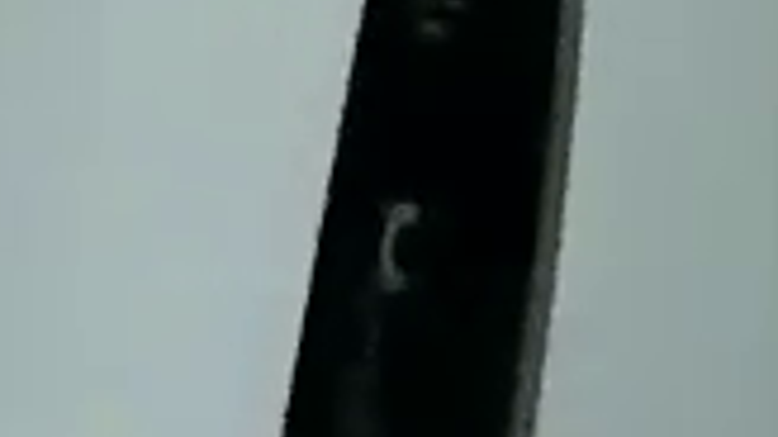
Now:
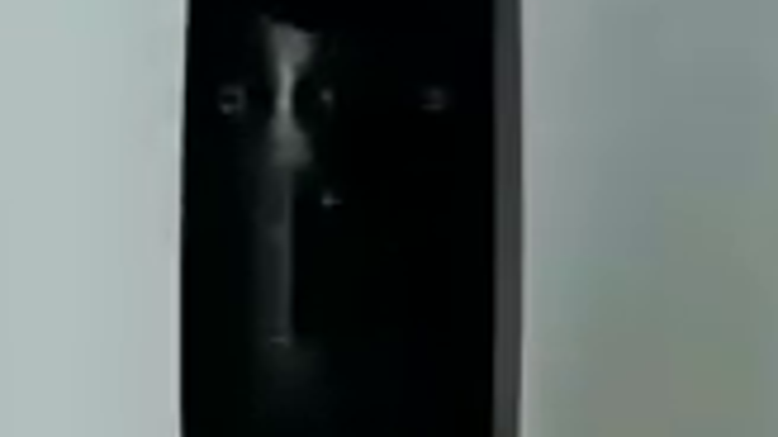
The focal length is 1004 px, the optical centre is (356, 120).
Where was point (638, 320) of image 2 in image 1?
out of view
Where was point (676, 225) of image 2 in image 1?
out of view
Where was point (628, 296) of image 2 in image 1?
out of view
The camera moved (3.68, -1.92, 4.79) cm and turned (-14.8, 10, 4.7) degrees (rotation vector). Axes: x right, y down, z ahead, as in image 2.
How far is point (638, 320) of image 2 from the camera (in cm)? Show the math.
Same point in image 1: out of view, so can't triangulate
Depth by eye ≈ 12.5 cm
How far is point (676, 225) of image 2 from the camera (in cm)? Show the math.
Same point in image 1: out of view, so can't triangulate
Depth by eye ≈ 12.6 cm
